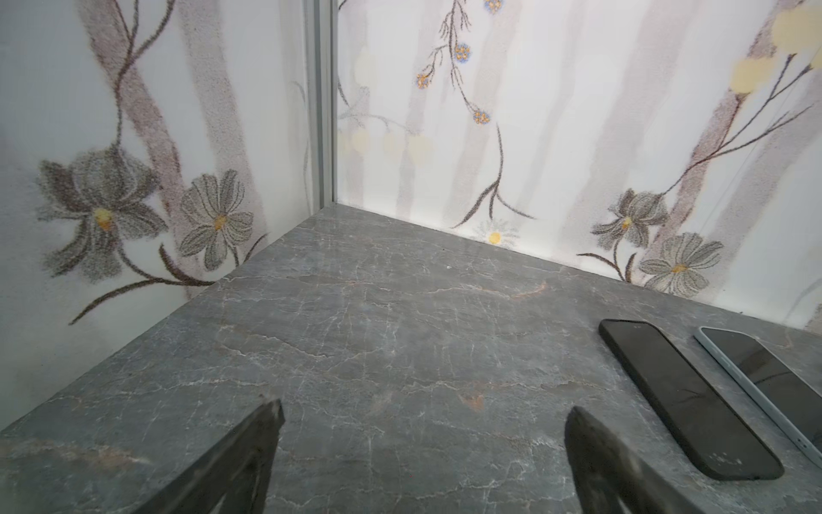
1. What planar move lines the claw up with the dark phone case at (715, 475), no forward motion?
right: 0.223 m, down: 0.148 m
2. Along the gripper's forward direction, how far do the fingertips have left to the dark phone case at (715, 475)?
0.058 m
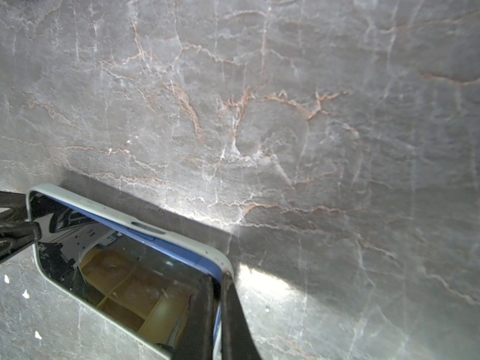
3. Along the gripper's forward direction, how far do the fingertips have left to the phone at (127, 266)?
0.034 m
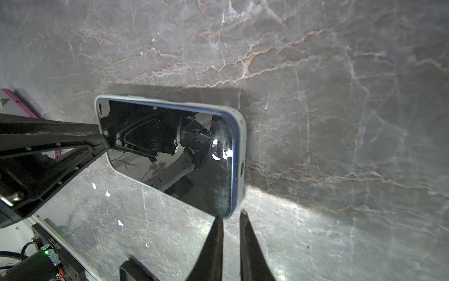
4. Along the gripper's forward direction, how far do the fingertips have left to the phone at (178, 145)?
0.038 m
